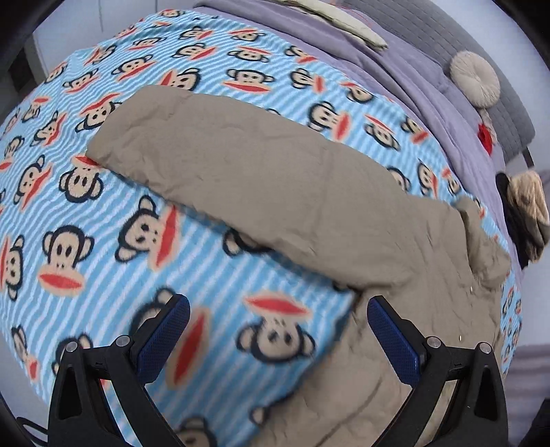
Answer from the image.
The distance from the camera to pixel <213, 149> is 186 mm.
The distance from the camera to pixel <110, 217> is 163 mm.
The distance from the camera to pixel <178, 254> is 176 mm.
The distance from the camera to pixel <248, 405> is 144 mm.
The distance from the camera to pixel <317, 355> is 179 mm.
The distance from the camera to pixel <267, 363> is 162 mm.
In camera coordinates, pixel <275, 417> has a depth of 139 mm.
